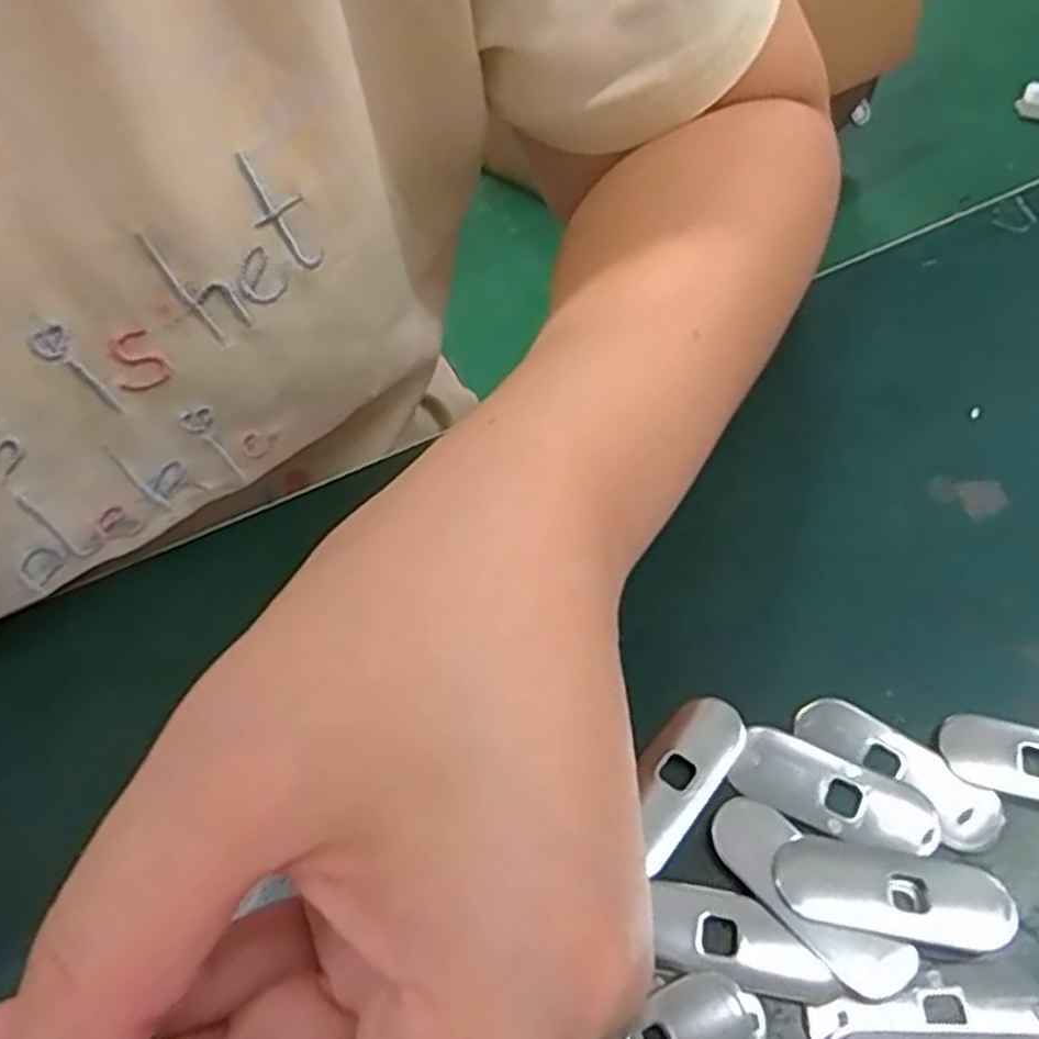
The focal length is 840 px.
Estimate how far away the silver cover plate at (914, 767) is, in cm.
20.7
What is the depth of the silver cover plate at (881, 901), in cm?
18.9
